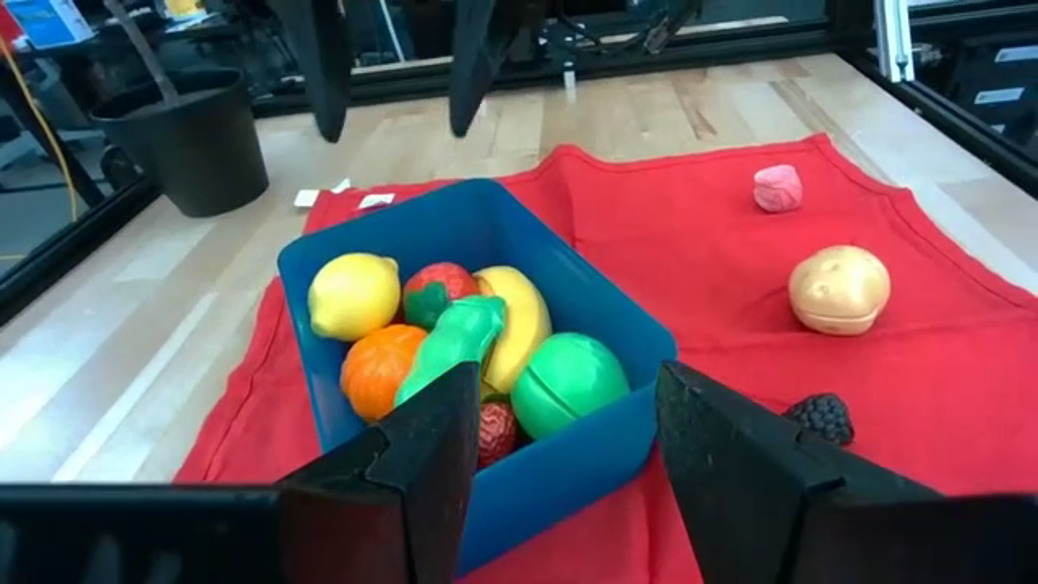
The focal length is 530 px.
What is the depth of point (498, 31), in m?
0.228
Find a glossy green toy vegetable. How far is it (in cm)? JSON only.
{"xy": [571, 382], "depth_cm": 20.7}
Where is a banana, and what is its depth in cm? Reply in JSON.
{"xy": [503, 283], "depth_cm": 28.2}
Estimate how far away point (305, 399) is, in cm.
28.1
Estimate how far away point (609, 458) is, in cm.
19.4
